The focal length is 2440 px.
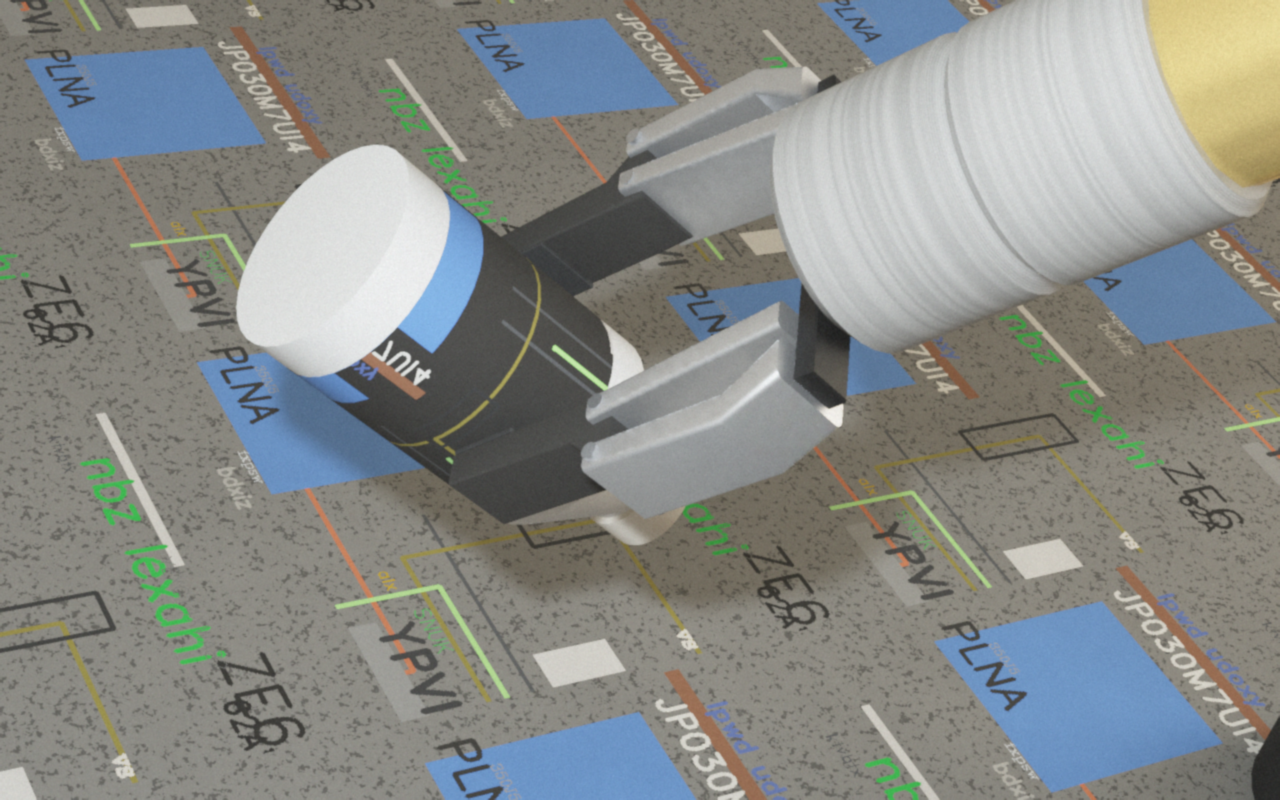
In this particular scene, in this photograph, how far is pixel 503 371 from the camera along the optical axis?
631mm

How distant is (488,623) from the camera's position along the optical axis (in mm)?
896

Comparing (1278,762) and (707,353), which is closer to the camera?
(707,353)

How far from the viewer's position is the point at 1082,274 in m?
0.56

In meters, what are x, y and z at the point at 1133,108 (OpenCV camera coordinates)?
(0.106, -0.062, 0.523)

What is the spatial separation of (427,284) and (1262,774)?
0.45 metres

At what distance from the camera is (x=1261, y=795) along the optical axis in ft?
2.98

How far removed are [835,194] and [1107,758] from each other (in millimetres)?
419

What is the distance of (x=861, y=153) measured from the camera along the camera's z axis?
562mm

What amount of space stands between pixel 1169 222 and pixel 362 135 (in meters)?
0.64

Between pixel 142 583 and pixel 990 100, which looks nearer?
pixel 990 100

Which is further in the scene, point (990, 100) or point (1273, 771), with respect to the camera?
point (1273, 771)

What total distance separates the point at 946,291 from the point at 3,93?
637 millimetres

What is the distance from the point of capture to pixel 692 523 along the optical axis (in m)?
0.97

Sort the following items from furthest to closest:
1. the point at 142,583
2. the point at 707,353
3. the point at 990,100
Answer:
the point at 142,583, the point at 707,353, the point at 990,100

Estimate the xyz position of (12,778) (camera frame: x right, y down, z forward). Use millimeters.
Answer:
(-203, 122, 789)

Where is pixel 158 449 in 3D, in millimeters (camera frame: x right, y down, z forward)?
(-183, 19, 926)

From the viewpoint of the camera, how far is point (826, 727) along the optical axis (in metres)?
0.90

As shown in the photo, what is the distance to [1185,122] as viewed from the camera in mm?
524

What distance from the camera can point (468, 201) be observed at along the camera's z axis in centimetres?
110.3

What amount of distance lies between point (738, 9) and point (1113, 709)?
1.658 feet

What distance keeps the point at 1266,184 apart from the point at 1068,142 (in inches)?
2.08

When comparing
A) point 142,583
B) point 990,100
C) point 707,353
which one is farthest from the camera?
point 142,583
